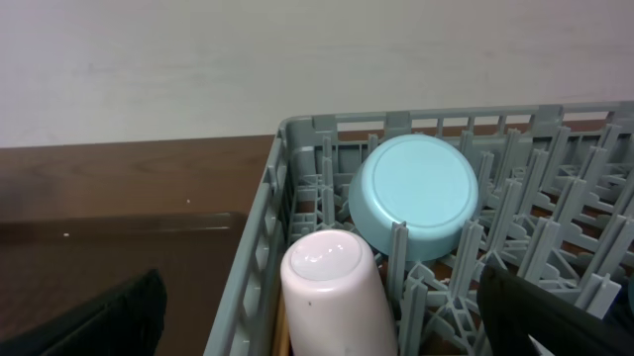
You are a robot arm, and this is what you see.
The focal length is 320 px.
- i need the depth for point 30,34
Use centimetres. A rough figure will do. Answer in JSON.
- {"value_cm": 55}
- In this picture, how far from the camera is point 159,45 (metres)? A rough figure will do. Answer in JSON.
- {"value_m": 0.55}
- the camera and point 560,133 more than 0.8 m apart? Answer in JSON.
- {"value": false}
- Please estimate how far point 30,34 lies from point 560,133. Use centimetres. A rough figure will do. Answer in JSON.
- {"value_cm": 83}
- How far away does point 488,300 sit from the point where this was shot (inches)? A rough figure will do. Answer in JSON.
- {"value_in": 3}
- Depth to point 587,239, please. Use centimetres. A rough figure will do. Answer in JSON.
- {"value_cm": 30}
